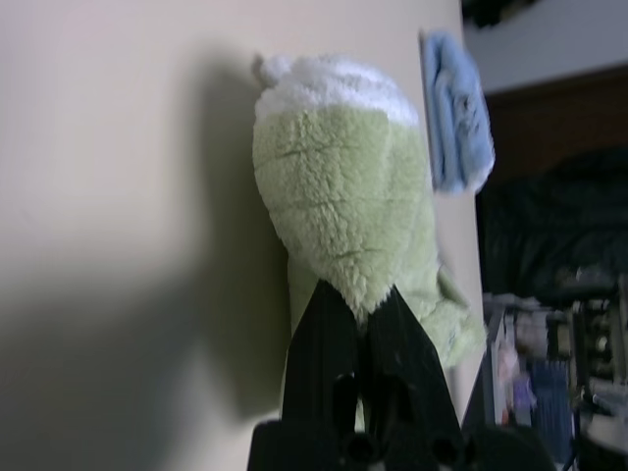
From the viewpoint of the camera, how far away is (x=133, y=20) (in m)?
0.119

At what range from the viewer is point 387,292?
94 millimetres

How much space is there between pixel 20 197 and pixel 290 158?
65 millimetres

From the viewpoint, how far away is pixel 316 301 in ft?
0.299

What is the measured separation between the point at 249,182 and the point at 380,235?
0.262 ft

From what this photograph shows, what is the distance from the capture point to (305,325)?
0.085 meters

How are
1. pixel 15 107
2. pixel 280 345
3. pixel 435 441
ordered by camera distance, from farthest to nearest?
1. pixel 280 345
2. pixel 15 107
3. pixel 435 441

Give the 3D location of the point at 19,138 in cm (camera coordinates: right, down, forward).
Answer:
(-6.9, -2.4, 8.9)

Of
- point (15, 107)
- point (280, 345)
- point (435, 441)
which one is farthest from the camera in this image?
point (280, 345)

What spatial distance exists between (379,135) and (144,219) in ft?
0.242

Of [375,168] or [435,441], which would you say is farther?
[375,168]

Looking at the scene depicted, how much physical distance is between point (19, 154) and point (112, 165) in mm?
23

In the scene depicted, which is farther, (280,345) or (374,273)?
(280,345)

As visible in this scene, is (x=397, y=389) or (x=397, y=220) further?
(x=397, y=220)

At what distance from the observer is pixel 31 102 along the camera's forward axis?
0.092 metres

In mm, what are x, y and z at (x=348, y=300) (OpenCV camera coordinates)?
(8, 14, 93)

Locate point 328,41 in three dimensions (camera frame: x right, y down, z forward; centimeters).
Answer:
(0.9, -12.3, 23.5)

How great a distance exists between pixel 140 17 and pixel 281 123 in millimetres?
63

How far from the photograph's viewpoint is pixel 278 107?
0.107 m

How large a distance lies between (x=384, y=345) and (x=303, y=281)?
4.0 centimetres

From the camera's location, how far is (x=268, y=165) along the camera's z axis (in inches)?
4.17

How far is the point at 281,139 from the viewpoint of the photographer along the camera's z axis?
104 millimetres

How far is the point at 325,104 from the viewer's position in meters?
0.103
